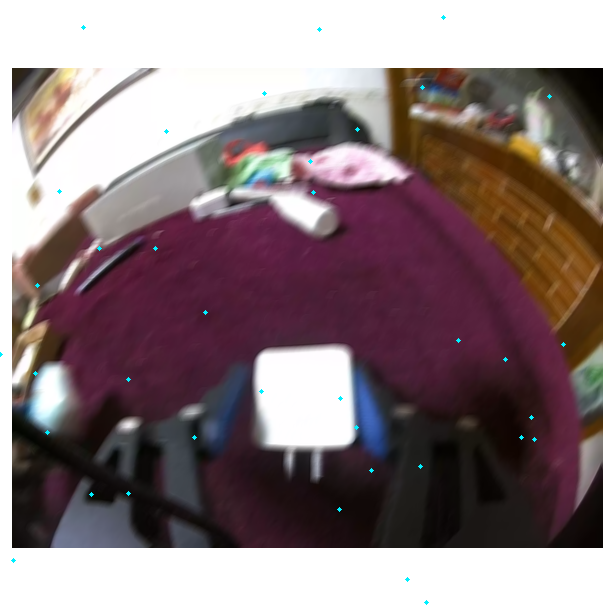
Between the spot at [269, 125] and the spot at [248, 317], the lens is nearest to the spot at [248, 317].
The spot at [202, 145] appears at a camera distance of 0.266 m.
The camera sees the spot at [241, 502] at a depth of 0.083 m.
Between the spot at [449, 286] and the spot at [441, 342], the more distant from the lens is the spot at [449, 286].
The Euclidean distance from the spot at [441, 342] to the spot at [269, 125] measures 1.372 m.
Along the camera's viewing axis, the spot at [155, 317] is 0.176 m out.
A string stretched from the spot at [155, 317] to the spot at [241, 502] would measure 0.163 m.
